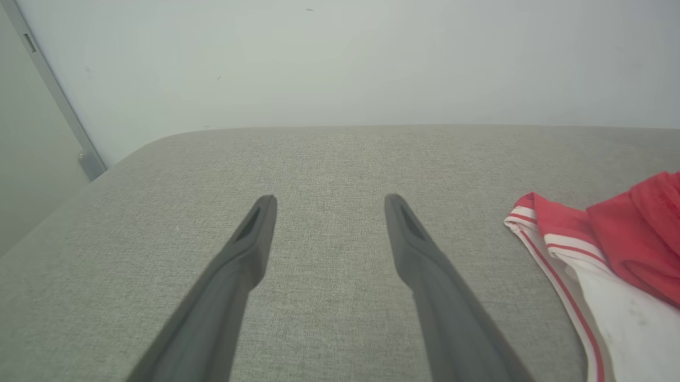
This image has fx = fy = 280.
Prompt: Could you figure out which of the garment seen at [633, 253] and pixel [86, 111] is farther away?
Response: It's pixel [86, 111].

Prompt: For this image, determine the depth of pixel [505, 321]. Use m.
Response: Approximately 0.179 m.

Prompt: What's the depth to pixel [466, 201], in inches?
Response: The camera is 10.5 in from pixel [466, 201].

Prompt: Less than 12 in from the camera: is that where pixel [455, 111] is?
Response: nope

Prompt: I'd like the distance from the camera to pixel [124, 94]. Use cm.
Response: Approximately 62.6 cm.

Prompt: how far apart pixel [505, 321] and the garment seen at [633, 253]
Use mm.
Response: Straight line: 93 mm.

